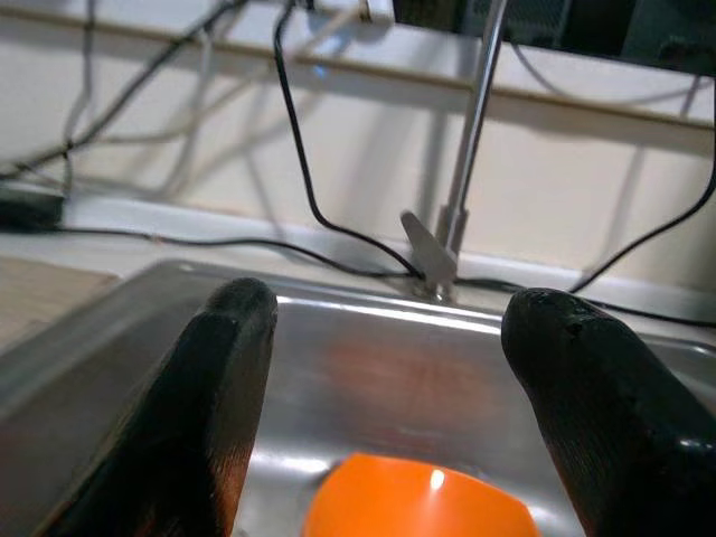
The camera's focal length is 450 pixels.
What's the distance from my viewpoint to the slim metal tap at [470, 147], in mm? 390 mm
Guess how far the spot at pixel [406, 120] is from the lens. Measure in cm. 45.5 cm
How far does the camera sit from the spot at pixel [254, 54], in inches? 16.8 in
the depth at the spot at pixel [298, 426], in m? 0.417 m
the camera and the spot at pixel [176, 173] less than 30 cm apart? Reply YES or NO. NO
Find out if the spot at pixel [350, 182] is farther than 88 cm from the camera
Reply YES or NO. NO
